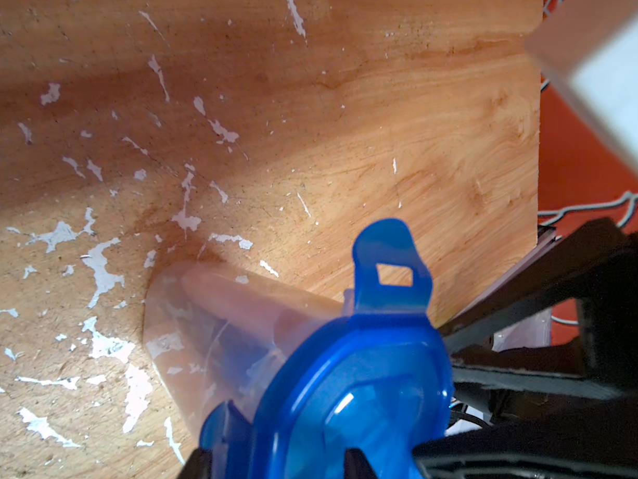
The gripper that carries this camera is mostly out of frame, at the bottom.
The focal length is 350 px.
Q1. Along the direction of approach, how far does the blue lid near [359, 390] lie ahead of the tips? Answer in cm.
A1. 1.4 cm.

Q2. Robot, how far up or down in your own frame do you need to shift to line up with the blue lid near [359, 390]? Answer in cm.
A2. Up 1.2 cm.

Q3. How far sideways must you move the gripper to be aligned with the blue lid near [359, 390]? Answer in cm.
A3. Right 2.3 cm.

